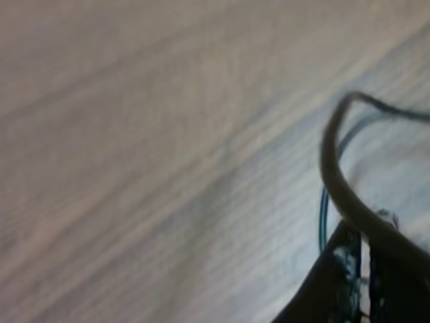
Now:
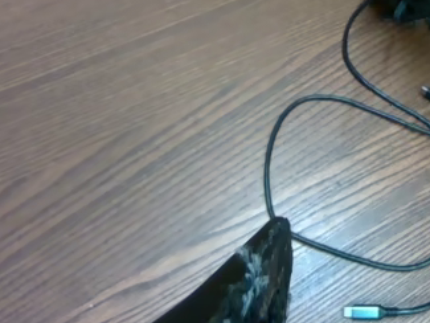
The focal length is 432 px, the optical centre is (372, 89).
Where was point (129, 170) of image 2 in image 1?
[140, 228]
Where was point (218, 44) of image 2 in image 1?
[256, 43]
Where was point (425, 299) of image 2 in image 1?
out of view
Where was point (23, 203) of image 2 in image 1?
[9, 276]
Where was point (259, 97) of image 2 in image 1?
[311, 117]
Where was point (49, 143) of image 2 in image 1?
[44, 191]
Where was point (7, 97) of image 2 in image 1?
out of view
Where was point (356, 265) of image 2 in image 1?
out of view
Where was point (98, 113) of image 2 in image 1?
[104, 147]
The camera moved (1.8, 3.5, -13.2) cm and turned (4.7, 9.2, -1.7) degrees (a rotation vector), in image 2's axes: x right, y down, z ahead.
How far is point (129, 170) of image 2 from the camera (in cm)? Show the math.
Match in image 1: (140, 228)
Lens distortion: small
Without the rotation = (140, 228) rotated by (-4.7, -9.2, 1.7) degrees = (26, 278)
Disparity in y = 278 − 170 = 108 px
Pixels from centre = 278 − 89 = 189 px
Depth = (focal length × move down − pixels from centre × move ahead) ÷ disparity = (432 × 3.5 − 189 × (-13.2)) ÷ 108 = (1512 − (-2494.8)) ÷ 108 = 4006.8 ÷ 108 = 37.1 cm
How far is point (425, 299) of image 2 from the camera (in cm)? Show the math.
Match in image 1: out of view, so can't triangulate
Depth ≈ 35.3 cm
